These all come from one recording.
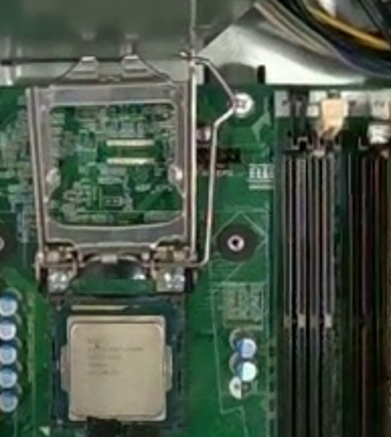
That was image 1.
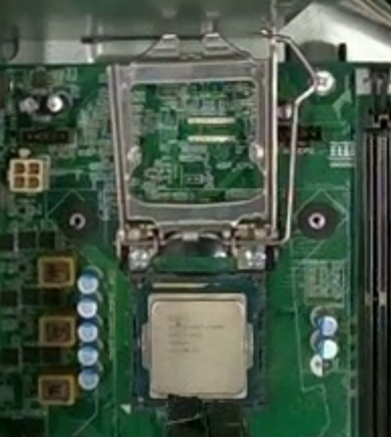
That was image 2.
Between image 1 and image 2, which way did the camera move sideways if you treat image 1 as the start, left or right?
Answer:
left
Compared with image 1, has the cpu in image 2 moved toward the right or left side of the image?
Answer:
right
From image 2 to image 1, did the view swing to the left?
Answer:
no
